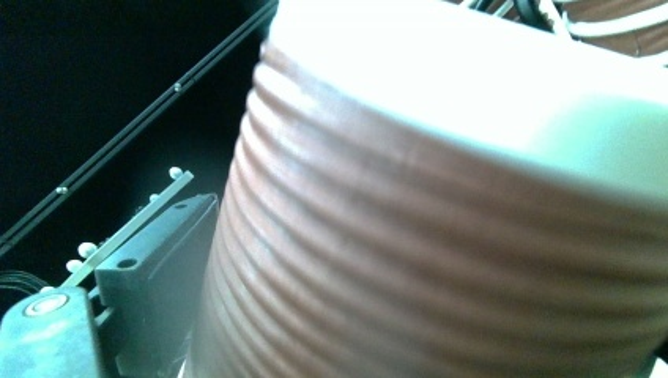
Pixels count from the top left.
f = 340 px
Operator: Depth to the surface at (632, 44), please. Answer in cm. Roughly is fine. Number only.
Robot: 10
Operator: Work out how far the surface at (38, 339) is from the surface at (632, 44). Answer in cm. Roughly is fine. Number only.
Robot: 16
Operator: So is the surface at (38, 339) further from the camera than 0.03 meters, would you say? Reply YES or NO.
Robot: YES.
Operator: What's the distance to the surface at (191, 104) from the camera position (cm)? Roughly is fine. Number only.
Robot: 112
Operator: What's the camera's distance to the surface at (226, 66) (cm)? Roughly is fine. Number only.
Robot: 117
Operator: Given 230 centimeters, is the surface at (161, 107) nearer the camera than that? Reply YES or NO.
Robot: YES.
